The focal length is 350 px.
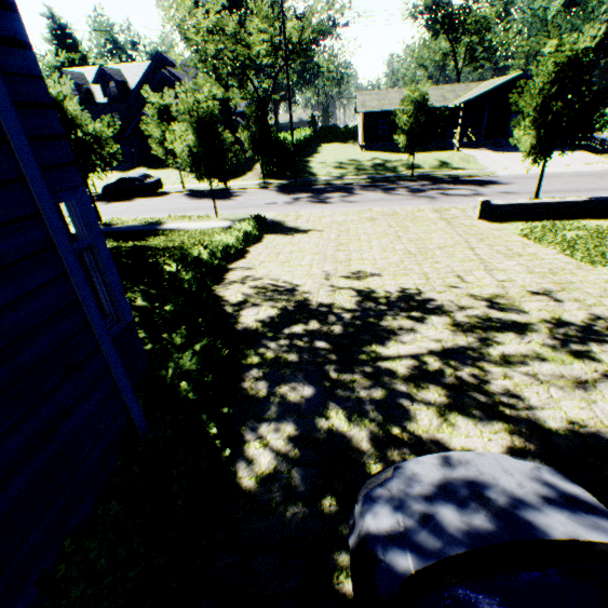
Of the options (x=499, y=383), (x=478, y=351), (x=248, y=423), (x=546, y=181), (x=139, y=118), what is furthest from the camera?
(x=139, y=118)

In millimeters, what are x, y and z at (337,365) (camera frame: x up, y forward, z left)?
(-1028, 5653, -558)

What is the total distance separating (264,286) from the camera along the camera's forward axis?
8829 millimetres

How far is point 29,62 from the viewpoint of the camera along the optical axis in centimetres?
319

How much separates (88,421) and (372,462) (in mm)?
2952

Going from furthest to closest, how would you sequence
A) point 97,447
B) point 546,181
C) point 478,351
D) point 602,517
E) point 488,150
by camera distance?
1. point 488,150
2. point 546,181
3. point 478,351
4. point 97,447
5. point 602,517

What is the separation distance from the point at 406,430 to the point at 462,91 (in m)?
49.7

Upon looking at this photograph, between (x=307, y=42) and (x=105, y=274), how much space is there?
36.0 meters

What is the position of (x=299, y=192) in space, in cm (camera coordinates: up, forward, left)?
(811, 2585, 29)

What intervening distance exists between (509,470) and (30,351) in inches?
147

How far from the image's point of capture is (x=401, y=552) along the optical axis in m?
2.15

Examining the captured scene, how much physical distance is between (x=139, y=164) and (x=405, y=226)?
134 feet

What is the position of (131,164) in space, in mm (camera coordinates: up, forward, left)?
(17957, 46472, 22375)

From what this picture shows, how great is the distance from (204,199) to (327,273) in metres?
19.6

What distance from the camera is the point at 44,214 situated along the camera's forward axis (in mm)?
2596

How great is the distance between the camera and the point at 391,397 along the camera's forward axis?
16.0ft

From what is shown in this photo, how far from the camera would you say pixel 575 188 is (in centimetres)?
2092

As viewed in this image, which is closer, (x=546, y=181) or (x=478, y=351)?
(x=478, y=351)

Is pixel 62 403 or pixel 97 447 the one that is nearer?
pixel 62 403

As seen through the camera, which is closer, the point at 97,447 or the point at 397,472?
the point at 397,472

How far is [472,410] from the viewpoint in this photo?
4.54 m

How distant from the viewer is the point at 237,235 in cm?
1308

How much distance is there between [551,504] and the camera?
2.35 m
